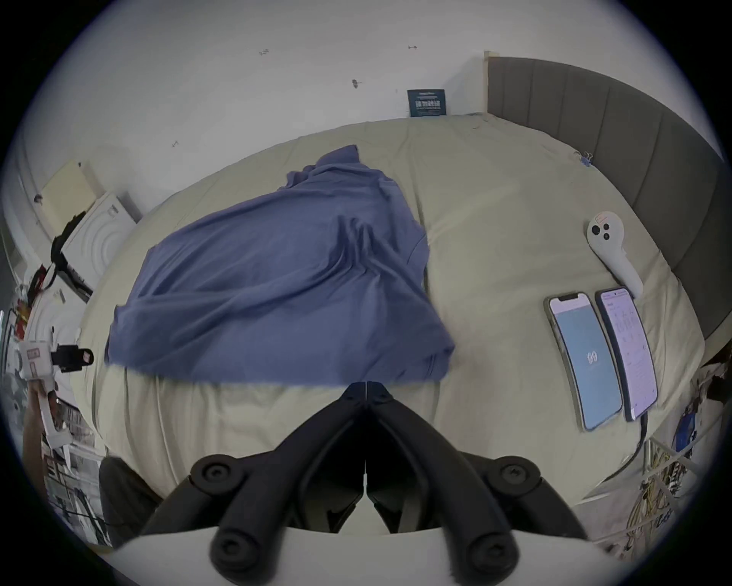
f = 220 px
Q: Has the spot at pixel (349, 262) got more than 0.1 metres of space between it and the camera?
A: yes
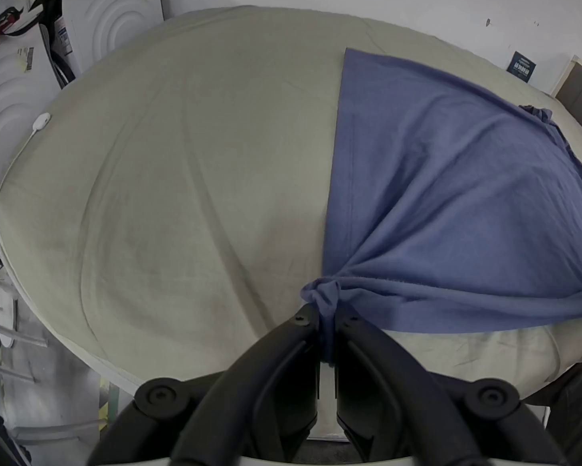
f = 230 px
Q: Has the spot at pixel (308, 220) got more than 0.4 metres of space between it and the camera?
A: no
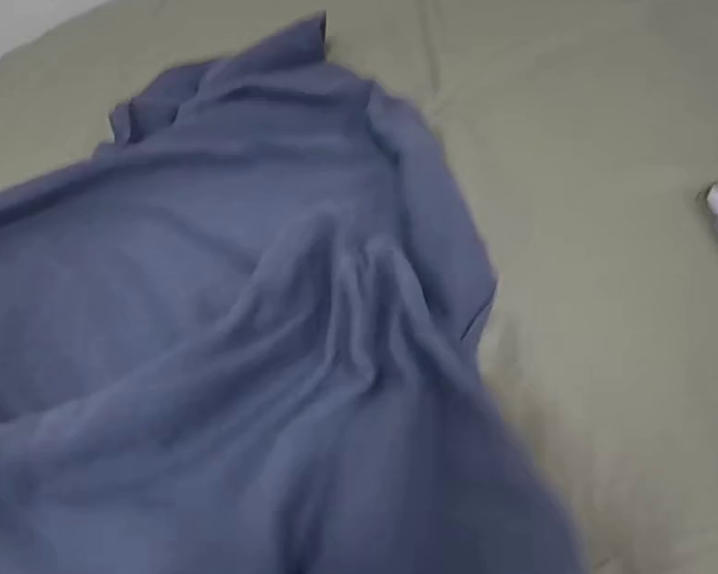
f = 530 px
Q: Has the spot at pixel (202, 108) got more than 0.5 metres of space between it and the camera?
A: no
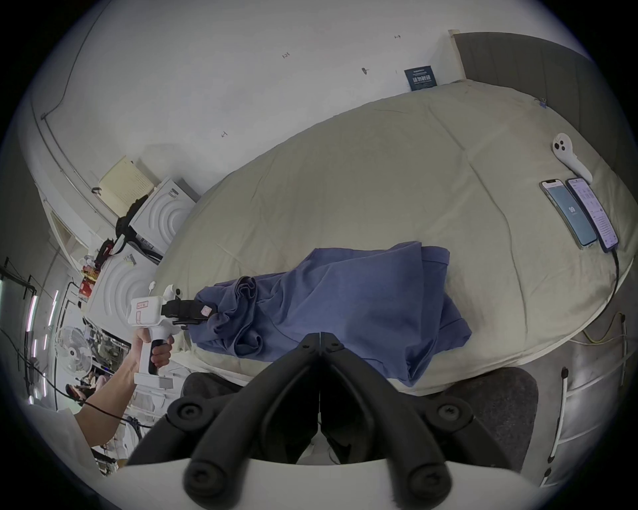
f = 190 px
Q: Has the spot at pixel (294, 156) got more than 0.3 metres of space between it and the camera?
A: yes
